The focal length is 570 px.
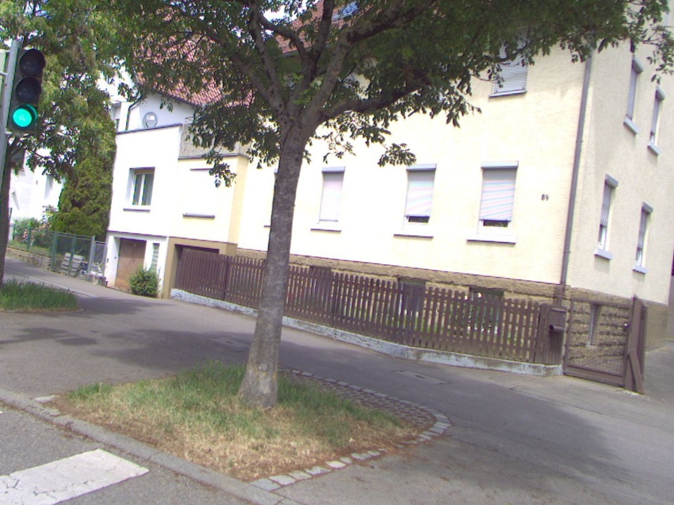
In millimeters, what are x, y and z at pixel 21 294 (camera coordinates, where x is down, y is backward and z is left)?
(746, -9756, 5709)

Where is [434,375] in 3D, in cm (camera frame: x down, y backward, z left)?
(194, -957, -158)

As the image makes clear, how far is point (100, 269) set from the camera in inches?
863

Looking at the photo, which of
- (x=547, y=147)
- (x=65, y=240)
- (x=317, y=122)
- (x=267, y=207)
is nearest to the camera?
(x=317, y=122)

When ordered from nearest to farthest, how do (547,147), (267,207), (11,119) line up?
(11,119), (547,147), (267,207)

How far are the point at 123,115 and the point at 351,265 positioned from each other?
13938mm

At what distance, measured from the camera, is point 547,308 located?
11272mm

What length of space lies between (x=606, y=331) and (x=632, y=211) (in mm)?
3081

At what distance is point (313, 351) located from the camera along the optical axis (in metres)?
9.94

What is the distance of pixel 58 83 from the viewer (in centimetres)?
855

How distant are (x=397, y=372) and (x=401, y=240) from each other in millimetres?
5595

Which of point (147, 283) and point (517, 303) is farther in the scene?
point (147, 283)

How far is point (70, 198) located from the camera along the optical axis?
21.6 metres

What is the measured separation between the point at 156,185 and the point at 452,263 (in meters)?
11.9

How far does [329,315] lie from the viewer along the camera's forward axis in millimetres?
11932

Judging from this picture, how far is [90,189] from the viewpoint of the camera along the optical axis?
849 inches

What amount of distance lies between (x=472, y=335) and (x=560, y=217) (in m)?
3.21

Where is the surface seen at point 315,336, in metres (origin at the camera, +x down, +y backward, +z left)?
(1.67, -11.67, 0.45)

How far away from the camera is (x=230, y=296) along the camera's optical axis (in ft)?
45.9

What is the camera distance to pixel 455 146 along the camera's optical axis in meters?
13.8

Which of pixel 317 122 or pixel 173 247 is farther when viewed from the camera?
pixel 173 247

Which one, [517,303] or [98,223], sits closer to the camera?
[517,303]

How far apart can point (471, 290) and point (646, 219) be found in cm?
624
